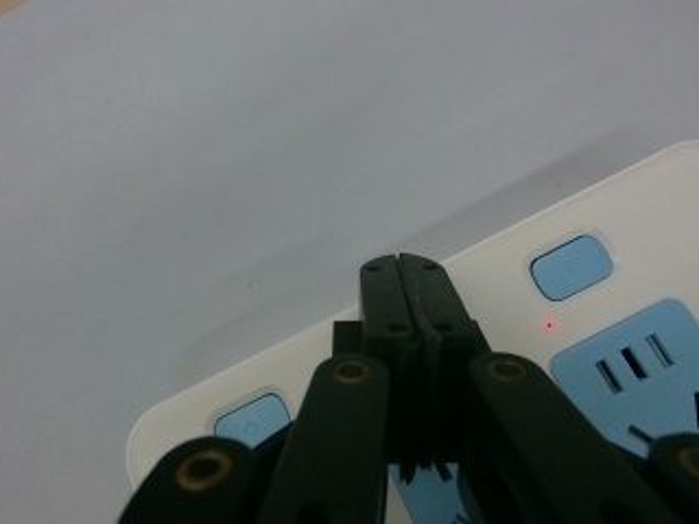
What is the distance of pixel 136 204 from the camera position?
164mm

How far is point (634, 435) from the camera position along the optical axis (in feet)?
0.328

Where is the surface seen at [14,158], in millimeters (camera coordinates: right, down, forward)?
(-123, -38, 176)

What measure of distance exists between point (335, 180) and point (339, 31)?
58 millimetres

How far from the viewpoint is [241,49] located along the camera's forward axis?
0.574 feet

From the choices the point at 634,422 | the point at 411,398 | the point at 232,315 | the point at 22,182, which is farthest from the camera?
the point at 22,182

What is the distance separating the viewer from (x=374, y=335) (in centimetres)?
7.8

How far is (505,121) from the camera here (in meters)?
0.154

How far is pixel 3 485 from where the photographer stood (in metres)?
0.146

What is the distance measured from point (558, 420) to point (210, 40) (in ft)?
0.574

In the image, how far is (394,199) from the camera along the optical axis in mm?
152

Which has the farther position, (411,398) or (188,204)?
(188,204)

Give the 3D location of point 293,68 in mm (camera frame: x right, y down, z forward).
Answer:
(-20, -69, 170)

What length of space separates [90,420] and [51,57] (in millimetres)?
138

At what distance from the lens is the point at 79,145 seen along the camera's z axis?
0.569 feet

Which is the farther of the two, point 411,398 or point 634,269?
point 634,269

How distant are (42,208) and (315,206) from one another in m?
0.098
